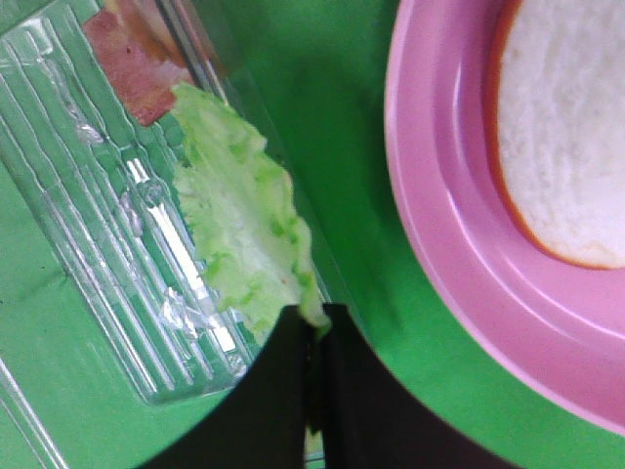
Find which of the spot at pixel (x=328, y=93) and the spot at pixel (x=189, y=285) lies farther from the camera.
spot at pixel (x=189, y=285)
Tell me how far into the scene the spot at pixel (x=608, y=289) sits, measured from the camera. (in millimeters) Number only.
157
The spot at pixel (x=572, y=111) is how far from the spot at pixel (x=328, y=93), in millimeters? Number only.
75
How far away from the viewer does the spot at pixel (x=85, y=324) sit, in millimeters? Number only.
226
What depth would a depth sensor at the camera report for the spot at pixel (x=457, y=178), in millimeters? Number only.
151
